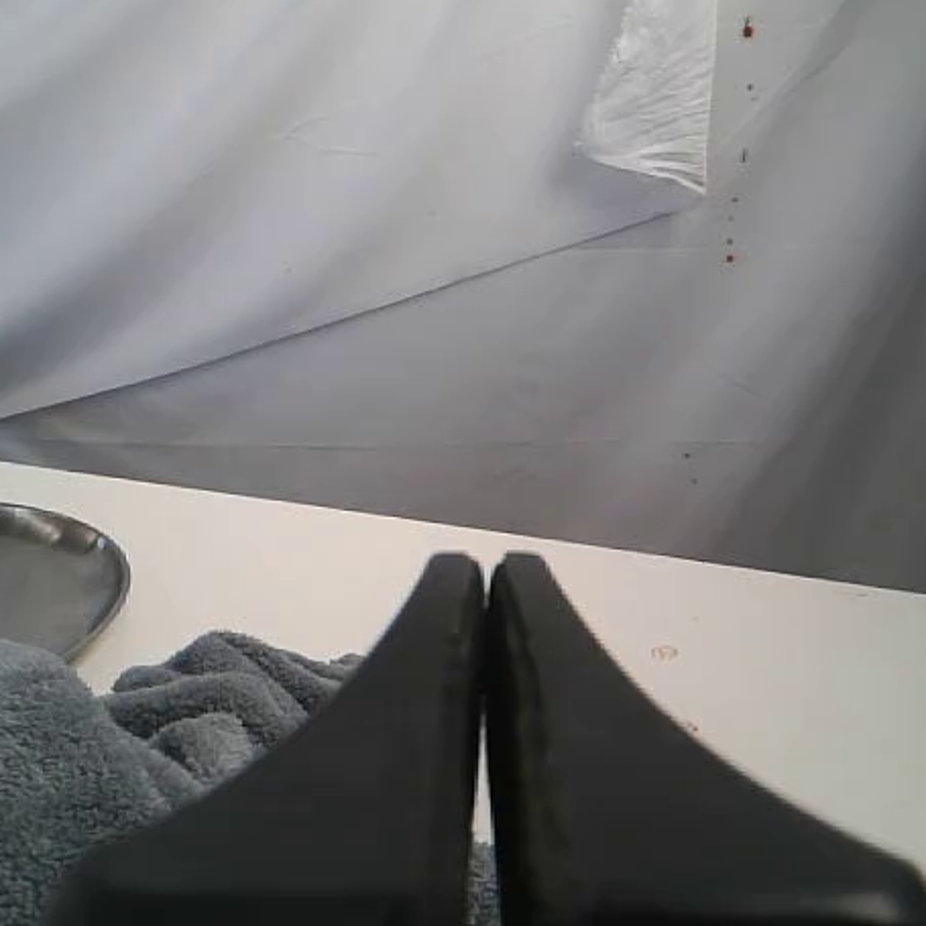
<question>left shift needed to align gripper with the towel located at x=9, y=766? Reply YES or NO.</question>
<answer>YES.</answer>
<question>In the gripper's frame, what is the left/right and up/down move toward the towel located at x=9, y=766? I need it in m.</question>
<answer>0.136 left; 0.132 down</answer>
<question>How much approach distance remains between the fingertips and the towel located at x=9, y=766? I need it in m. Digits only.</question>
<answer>0.143</answer>
